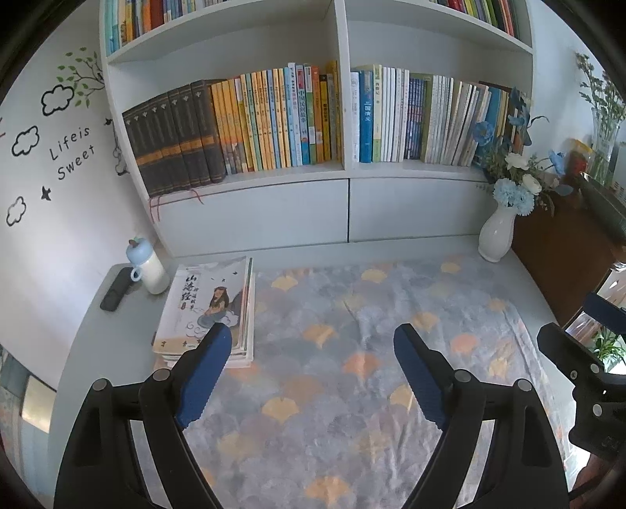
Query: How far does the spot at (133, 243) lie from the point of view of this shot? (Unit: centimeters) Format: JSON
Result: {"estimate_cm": 45.5}
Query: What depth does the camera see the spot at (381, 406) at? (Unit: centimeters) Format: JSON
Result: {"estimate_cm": 31.1}
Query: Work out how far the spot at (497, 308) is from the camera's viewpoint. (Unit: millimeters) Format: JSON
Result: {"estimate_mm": 409}
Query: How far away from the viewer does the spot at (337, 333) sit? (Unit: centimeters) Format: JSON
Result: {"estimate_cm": 42.7}
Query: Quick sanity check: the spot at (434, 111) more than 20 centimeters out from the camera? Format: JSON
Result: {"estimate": true}
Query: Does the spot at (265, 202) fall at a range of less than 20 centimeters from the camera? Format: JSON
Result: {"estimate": false}
